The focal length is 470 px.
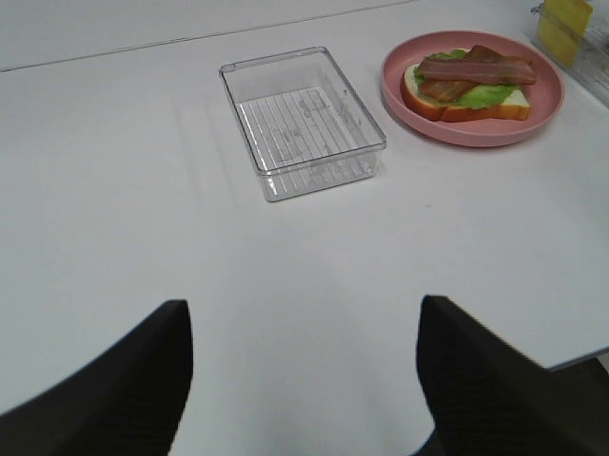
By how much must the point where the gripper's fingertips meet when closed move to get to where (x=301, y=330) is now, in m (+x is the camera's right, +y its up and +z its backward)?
(-0.001, -0.069, -0.263)

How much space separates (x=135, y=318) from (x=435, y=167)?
1.091ft

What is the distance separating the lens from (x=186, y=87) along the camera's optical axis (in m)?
0.61

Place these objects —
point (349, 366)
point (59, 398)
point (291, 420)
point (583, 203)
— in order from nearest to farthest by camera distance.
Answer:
point (59, 398)
point (291, 420)
point (349, 366)
point (583, 203)

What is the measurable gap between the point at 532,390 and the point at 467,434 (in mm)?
22

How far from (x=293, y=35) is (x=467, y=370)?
0.66 metres

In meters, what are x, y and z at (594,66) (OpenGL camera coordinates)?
(0.351, 0.169, -0.571)

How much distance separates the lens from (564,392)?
7.6cm

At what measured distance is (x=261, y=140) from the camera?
541 mm

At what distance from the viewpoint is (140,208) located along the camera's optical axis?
1.558 ft

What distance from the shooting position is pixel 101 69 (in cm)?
64.0

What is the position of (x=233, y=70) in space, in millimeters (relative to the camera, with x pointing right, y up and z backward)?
(-82, 162, -558)

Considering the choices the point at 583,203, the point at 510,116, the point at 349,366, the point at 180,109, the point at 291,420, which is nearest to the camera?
the point at 291,420

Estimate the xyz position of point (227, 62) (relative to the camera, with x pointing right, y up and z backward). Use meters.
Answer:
(-0.103, 0.199, -0.647)

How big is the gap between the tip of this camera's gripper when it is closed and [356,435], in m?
0.25

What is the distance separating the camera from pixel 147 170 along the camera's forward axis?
511 mm

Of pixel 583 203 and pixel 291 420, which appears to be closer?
pixel 291 420

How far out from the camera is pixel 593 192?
0.48 m

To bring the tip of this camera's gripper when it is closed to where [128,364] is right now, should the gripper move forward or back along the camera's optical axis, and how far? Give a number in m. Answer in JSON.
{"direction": "back", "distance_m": 0.036}

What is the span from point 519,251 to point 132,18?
64.0cm

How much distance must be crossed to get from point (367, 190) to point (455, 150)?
118 mm

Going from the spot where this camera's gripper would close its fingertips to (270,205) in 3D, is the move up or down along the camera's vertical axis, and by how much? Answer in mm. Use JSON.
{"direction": "up", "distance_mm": 33}

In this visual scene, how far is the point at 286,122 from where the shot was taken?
1.839ft

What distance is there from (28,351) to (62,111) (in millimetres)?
318

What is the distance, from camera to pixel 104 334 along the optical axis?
15.16 inches

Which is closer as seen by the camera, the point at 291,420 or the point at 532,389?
the point at 532,389

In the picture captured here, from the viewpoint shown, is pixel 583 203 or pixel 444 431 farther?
pixel 583 203
